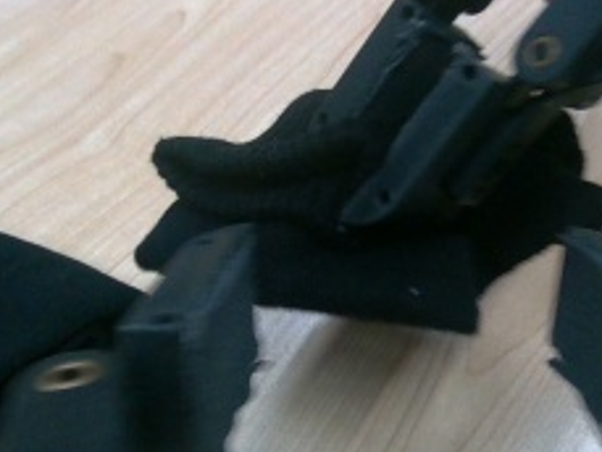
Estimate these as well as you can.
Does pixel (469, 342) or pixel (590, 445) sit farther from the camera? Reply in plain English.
Of pixel (469, 342) and pixel (590, 445), the one farther from the camera is pixel (469, 342).
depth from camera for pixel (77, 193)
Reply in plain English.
The distance from the camera to pixel (77, 193) comes out to 24.1 centimetres.
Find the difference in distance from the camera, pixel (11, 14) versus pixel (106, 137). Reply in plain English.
The camera's distance to pixel (11, 14) is greater than its distance to pixel (106, 137) by 7.3 centimetres.
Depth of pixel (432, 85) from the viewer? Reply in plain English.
The distance from the camera to pixel (432, 85) comes out to 10.7 centimetres.
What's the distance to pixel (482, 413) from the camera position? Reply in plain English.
Looking through the camera, pixel (482, 413) is about 16.3 centimetres away.
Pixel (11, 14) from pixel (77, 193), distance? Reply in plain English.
Pixel (11, 14) and pixel (77, 193) are 15.4 centimetres apart.
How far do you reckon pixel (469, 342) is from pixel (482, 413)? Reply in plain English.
Taking depth into account, pixel (469, 342) and pixel (482, 413) are 2.3 centimetres apart.
